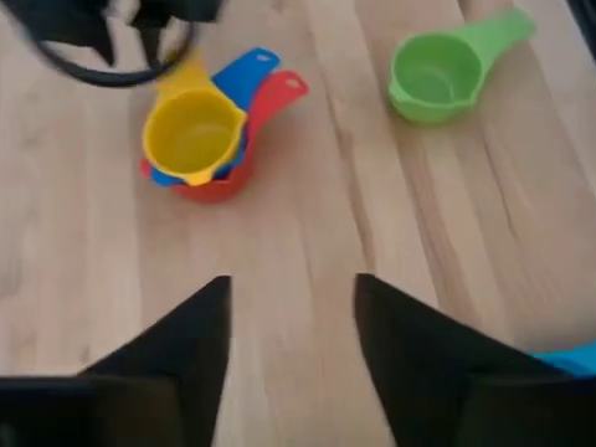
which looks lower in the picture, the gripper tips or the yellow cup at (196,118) the gripper tips
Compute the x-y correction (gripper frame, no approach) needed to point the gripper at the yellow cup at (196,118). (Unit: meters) 0.063 meters to the left, 0.026 meters up
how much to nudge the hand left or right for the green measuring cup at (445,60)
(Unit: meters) 0.148 meters to the right
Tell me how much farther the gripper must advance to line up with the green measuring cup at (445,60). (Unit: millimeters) approximately 273 millimeters
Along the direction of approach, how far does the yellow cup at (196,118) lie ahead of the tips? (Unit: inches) approximately 9.9 inches
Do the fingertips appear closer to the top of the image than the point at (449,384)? yes
